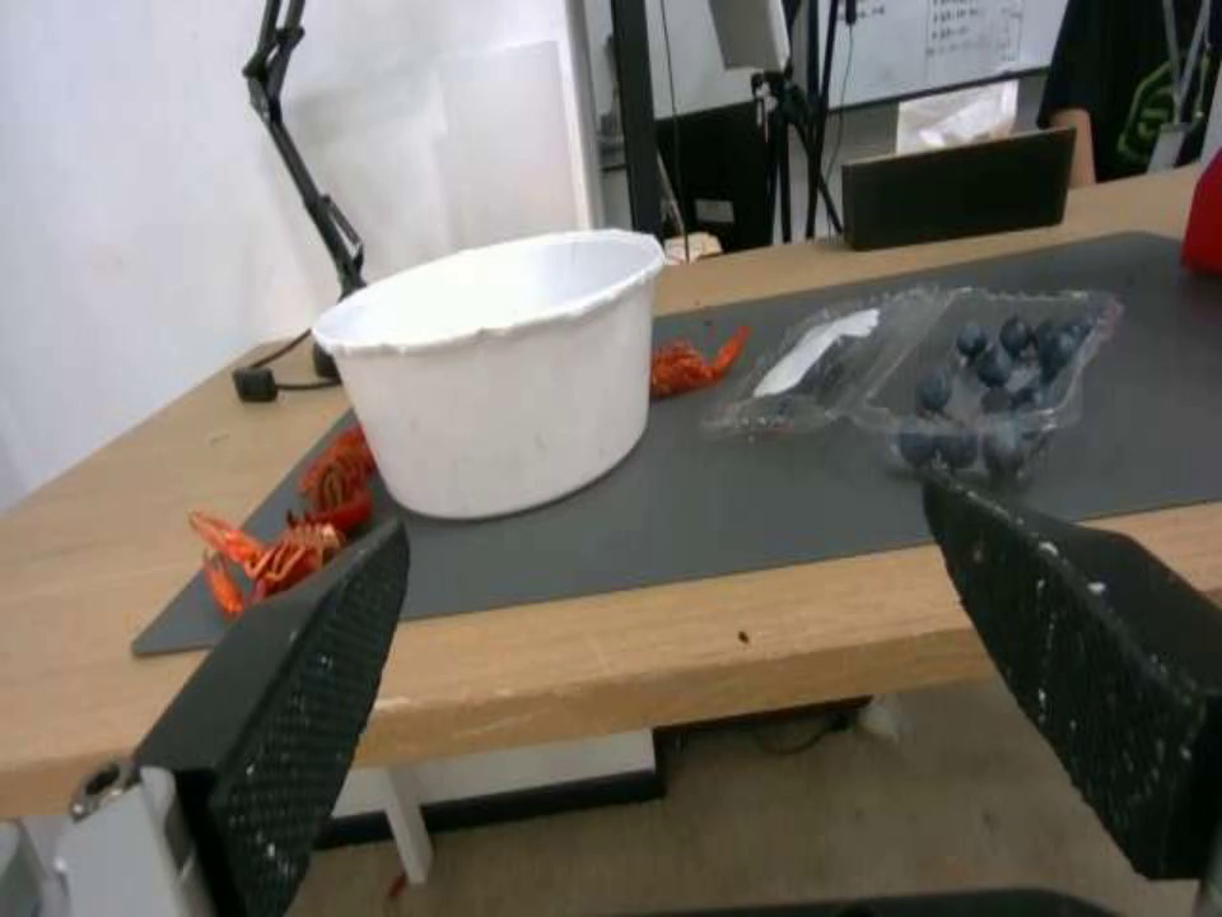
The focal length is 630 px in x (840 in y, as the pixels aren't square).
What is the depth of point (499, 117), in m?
0.752
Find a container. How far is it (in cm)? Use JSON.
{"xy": [494, 364], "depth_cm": 32.3}
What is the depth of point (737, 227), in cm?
265.9
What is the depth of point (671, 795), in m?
1.182
